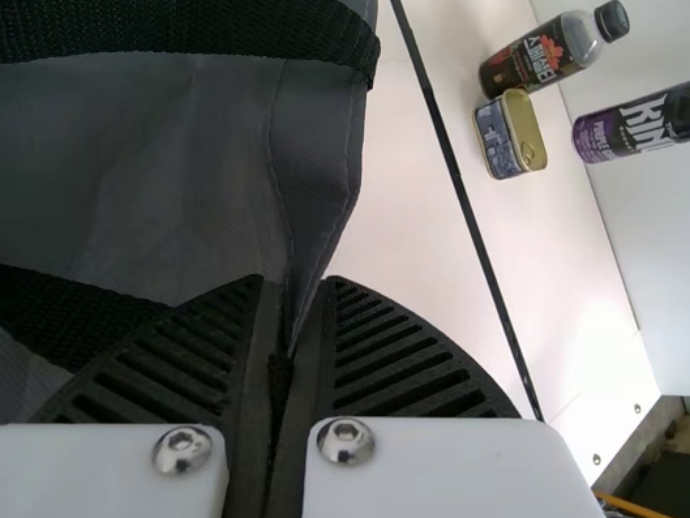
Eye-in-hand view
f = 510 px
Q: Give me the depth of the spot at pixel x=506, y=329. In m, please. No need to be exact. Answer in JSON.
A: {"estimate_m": 0.59}
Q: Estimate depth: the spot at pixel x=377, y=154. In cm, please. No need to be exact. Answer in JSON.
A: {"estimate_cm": 51}
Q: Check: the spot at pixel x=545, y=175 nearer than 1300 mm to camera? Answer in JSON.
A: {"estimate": true}
